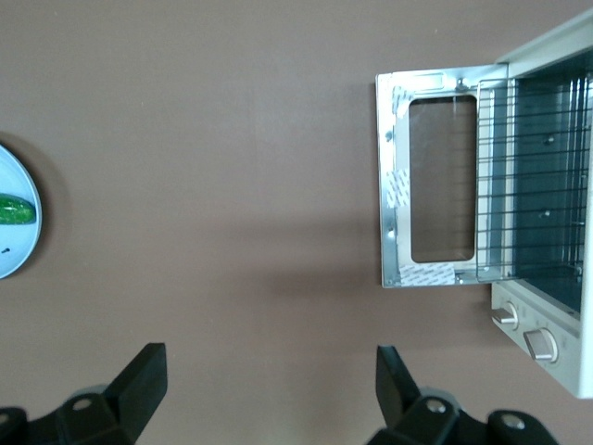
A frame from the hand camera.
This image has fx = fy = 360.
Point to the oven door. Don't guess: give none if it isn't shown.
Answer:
400,196
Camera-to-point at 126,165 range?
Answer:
517 millimeters
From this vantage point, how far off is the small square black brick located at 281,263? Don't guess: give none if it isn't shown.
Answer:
none
